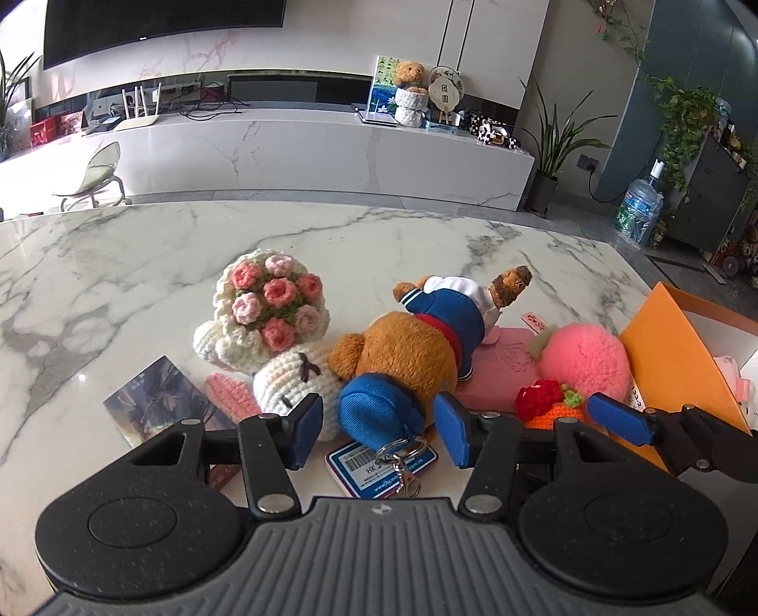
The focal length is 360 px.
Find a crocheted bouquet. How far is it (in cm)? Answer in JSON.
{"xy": [269, 308], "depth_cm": 18.0}
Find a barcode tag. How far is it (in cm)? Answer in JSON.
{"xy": [374, 468], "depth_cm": 18.5}
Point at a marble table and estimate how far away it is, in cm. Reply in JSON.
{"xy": [118, 265], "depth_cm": 28.4}
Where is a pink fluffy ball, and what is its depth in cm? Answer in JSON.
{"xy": [582, 359], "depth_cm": 21.7}
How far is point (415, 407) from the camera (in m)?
0.164
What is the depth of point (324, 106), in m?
1.361
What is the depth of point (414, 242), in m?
0.396
